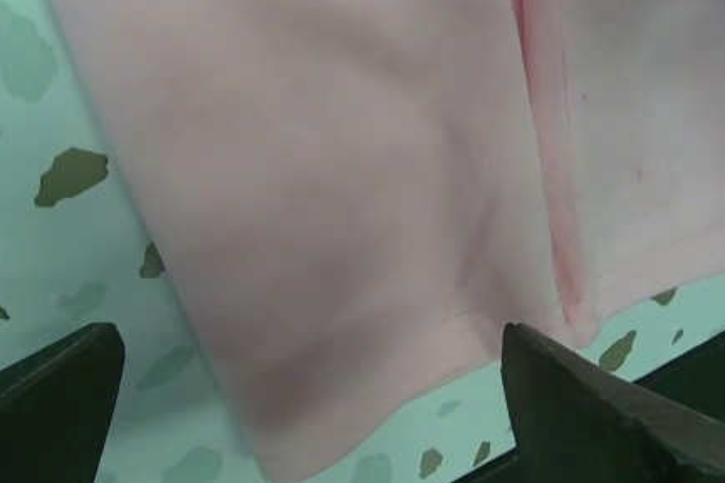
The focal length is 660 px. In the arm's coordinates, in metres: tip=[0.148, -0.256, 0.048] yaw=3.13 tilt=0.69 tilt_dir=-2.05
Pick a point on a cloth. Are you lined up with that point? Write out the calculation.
Cloth: at (297, 5)
Going straight down, the gripper lands at: (267, 288)
Offset right in the picture ~ 0.009 m
Offset up in the picture ~ 0.075 m
Picture right, in the arm's axes = (cos(yaw), sin(yaw)) = (cos(3.13), sin(3.13)) = (-1.000, 0.012)
Picture up, in the arm's axes = (-sin(yaw), cos(yaw)) = (-0.012, -1.000)
Move = offset right * picture right + offset up * picture up = 0.009 * (-1.000, 0.012) + 0.075 * (-0.012, -1.000) = (-0.010, -0.075) m
Goal = tip + move = (0.148, -0.256) + (-0.010, -0.075) = (0.138, -0.331) m
Length of the move = sqrt((-0.010)**2 + (-0.075)**2) = 0.076 m
Lined up (within 0.02 m)? 0.076 >= 0.02, so no
